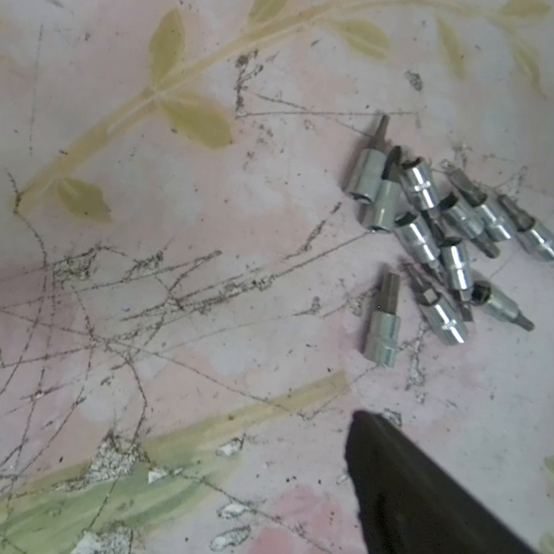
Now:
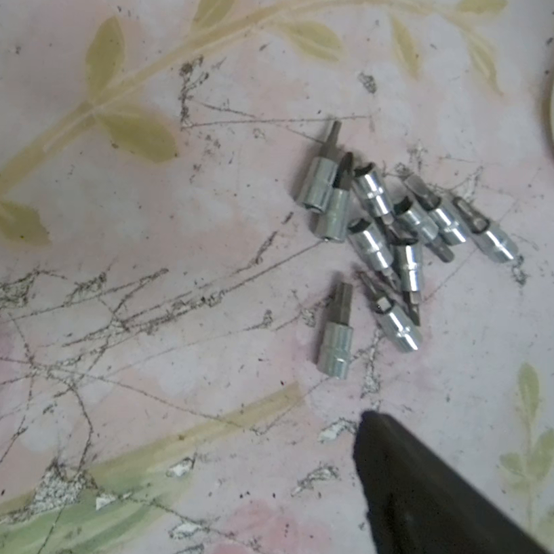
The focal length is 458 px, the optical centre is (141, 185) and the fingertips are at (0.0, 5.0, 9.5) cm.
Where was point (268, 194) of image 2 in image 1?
[318, 184]
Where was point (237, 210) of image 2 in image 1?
[288, 198]
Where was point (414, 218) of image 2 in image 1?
[460, 213]
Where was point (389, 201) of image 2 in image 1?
[435, 196]
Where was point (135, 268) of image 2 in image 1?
[190, 249]
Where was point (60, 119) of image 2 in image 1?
[124, 103]
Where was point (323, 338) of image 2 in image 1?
[370, 327]
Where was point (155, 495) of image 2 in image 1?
[205, 473]
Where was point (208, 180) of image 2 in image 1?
[260, 167]
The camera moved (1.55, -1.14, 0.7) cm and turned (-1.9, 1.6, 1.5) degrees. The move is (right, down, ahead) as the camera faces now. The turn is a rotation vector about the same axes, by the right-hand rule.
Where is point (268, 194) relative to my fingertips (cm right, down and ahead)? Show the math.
Same point in image 1: (318, 184)
Lens distortion: small
Corrected for the turn = (318, 184) rotated by (1.9, -1.6, -1.5) degrees = (303, 164)
Shift in x = 303 - 268 = 35 px
Pixels from centre = 303 - 141 = 162 px
Depth = (focal length * move right - pixels from centre * move ahead) / shift = (458 * 1.55 - 162 * 0.7) / 35 = (709.9 - 113.4) / 35 = 596.5 / 35 = 17.0 cm
Right of the camera = (x - centre x) * depth / focal length = (268 - 141) * 17.0 / 458 = 4.7 cm
Down from the camera = (y - centre y) * depth / focal length = (194 - 185) * 17.0 / 458 = 0.3 cm
Offset = (right, down, depth) - fingertips = (4.7, 0.3, 17.0) - (0.0, 5.0, 9.5) = (4.7, -4.7, 7.5) cm
Would closing now pinch that exact spot? no
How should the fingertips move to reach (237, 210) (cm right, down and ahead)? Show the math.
Same point in image 1: (288, 198)
Lens distortion: small
Corrected for the turn = (288, 198) rotated by (1.9, -1.6, -1.5) degrees = (274, 179)
Shift in x = 274 - 237 = 37 px
Pixels from centre = 274 - 141 = 133 px
Depth = (focal length * move right - pixels from centre * move ahead) / shift = (458 * 1.55 - 133 * 0.7) / 37 = (709.9 - 93.1) / 37 = 616.8 / 37 = 16.7 cm
Right of the camera = (x - centre x) * depth / focal length = (237 - 141) * 16.7 / 458 = 3.5 cm
Down from the camera = (y - centre y) * depth / focal length = (210 - 185) * 16.7 / 458 = 0.9 cm
Offset = (right, down, depth) - fingertips = (3.5, 0.9, 16.7) - (0.0, 5.0, 9.5) = (3.5, -4.1, 7.2) cm
Would closing now pinch that exact spot? no
